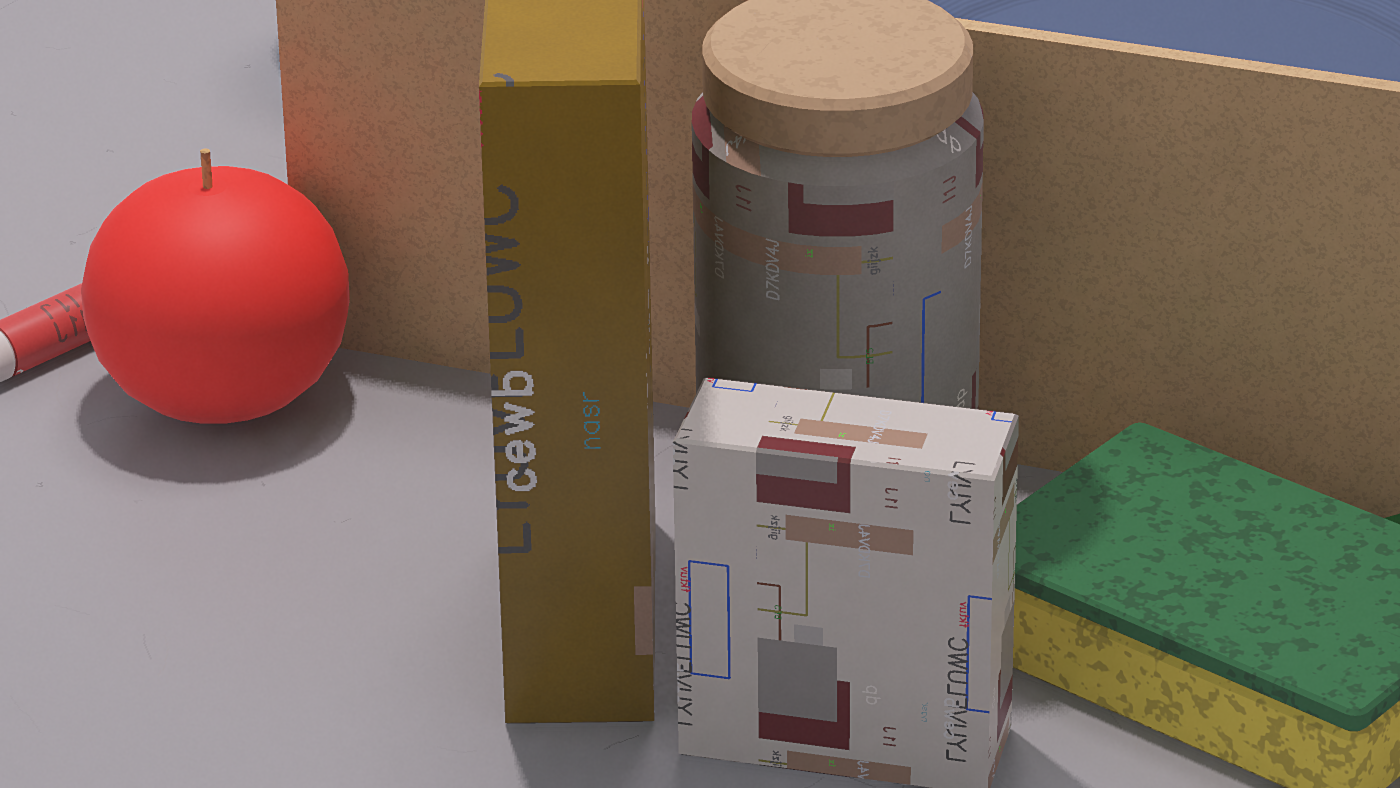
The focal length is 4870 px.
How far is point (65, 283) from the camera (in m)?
1.311
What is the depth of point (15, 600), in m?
1.178
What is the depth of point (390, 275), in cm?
126.2
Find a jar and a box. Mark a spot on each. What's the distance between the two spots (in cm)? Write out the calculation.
Jar: at (839, 200), depth: about 111.3 cm
Box: at (570, 355), depth: about 107.9 cm
Offset in the image plane: about 7.0 cm
Depth offset = 111.3 - 107.9 = 3.4 cm
Straight-line distance = sqrt(offset in the image plane^2 + depth offset^2) = sqrt(7.0^2 + 3.4^2) = 7.8 cm
